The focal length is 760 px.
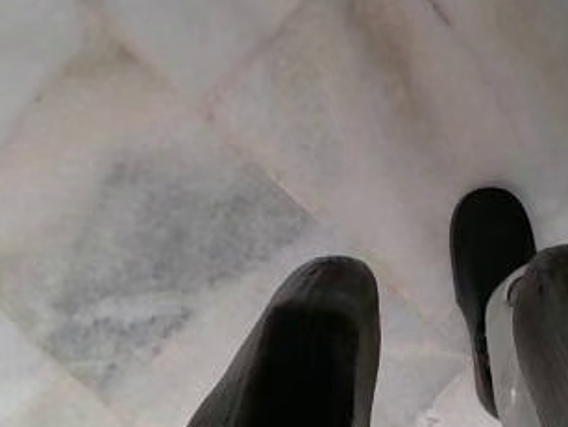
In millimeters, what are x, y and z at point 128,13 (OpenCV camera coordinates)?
(-134, -175, 687)

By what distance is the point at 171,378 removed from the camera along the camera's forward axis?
68.3 centimetres

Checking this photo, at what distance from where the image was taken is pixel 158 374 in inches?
26.98

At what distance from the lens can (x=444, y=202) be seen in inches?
25.08

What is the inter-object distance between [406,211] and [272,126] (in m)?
0.138

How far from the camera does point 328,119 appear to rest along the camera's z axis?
65.5 centimetres

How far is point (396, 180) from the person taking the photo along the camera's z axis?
0.645 metres

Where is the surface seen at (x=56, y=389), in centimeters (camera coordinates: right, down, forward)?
(-20.2, 15.9, 70.4)

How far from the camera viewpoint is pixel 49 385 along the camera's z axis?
27.77 inches

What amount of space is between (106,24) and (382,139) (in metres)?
0.263

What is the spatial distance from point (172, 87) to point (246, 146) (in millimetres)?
83

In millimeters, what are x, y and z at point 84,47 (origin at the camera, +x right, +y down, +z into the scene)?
(-173, -146, 695)

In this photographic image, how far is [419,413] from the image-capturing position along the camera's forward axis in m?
0.642

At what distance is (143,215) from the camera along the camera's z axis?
2.249ft

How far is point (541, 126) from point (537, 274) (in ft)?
1.869

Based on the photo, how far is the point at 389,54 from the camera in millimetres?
646

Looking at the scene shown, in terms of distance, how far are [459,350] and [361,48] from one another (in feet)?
0.903

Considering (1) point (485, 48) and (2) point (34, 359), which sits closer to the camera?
(1) point (485, 48)

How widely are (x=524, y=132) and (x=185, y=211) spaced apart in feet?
0.994
